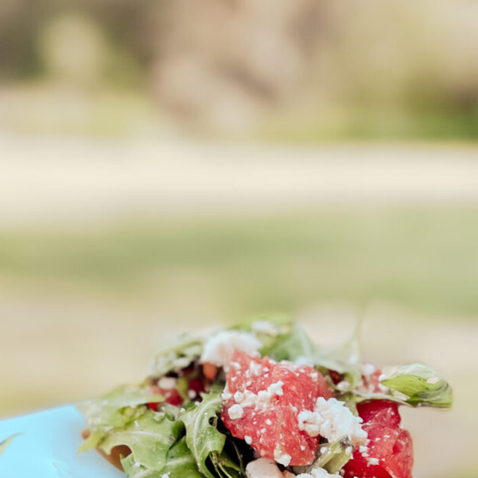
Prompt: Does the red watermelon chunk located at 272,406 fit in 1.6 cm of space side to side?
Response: No.

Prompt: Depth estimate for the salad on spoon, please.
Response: 33.0 cm.

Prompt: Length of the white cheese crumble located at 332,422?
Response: 1.7 cm.

